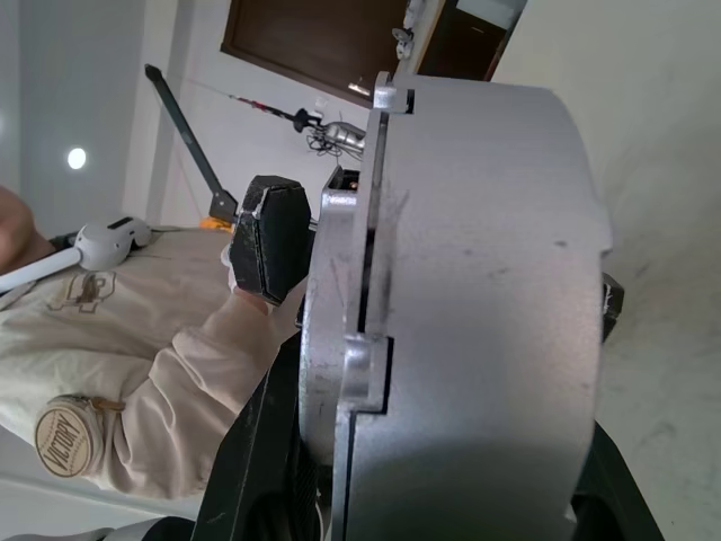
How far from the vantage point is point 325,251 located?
6.6 cm

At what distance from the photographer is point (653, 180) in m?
0.23

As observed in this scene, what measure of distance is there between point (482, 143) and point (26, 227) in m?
0.81

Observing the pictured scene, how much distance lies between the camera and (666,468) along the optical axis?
0.17 meters

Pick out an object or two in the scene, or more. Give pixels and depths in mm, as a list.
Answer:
- cream jacket (124, 384): 547 mm

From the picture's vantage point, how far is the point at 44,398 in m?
0.53

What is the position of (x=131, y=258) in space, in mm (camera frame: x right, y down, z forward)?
(-370, -13, 735)

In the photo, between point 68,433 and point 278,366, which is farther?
point 68,433

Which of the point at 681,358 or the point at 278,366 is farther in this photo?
the point at 681,358

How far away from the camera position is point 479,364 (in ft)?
0.18

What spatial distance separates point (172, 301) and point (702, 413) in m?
0.65

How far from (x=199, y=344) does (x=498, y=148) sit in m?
0.51

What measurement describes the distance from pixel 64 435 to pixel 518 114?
0.60 metres

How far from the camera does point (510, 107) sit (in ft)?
0.22

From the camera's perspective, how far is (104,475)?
1.663ft

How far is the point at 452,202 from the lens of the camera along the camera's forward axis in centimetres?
5.9

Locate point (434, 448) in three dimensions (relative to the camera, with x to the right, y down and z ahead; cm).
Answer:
(1.0, 2.3, 5.6)

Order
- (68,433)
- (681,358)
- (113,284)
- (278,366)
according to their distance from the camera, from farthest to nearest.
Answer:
(113,284), (68,433), (681,358), (278,366)
